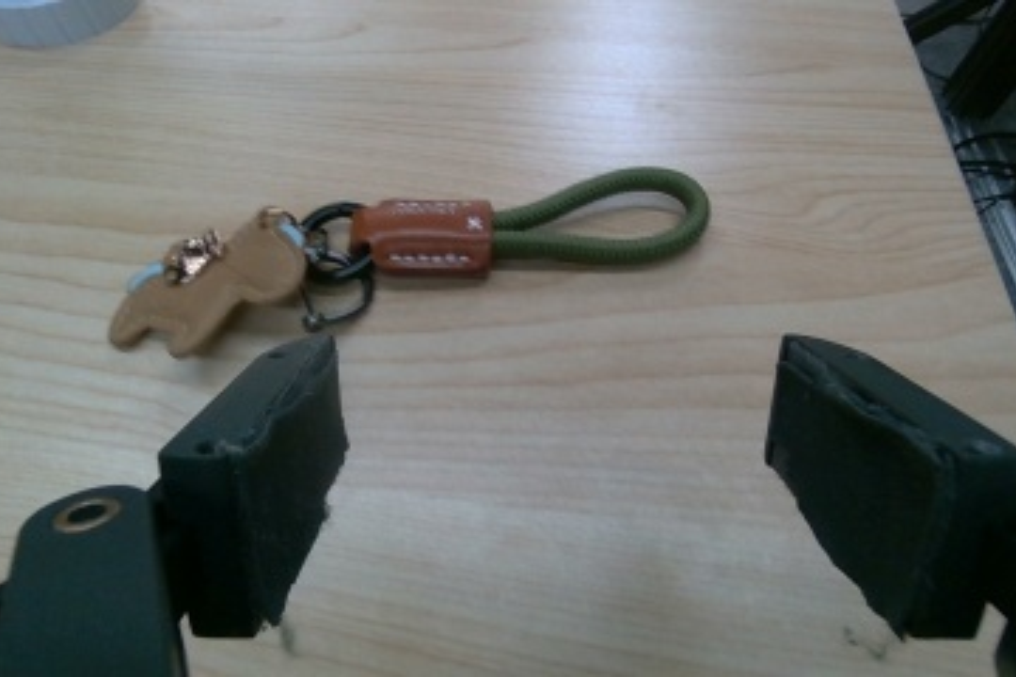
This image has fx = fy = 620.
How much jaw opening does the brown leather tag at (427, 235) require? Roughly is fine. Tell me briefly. 2 cm wide.
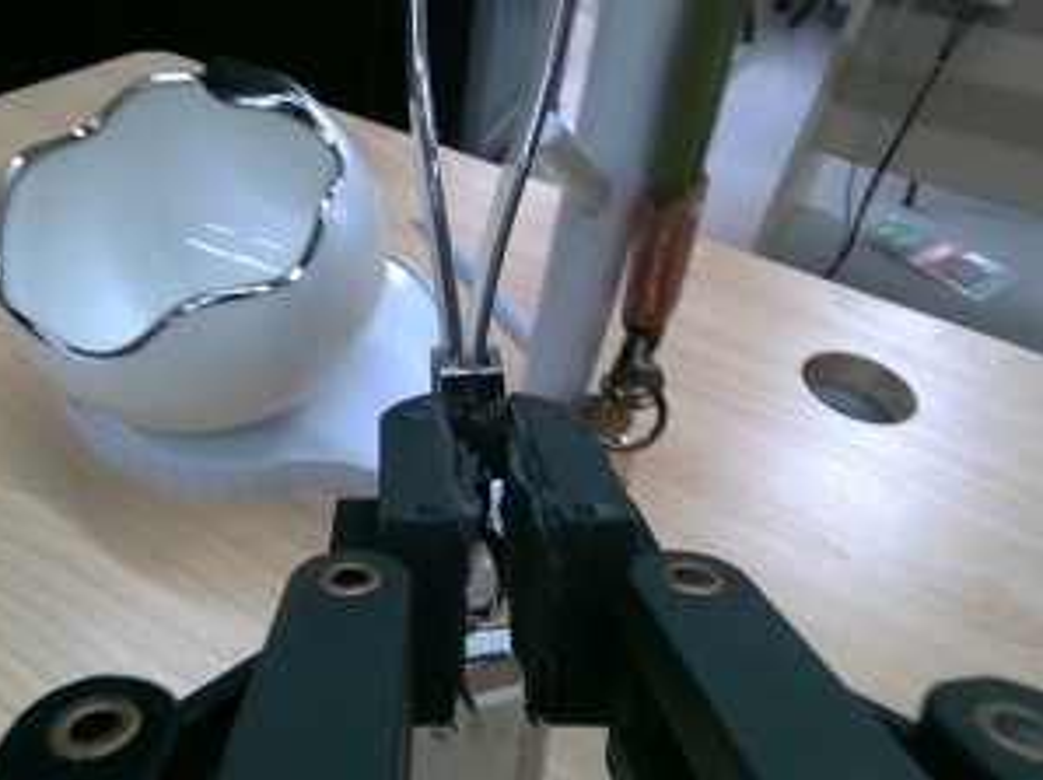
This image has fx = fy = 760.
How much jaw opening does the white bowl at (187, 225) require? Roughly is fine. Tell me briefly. 12 cm wide.
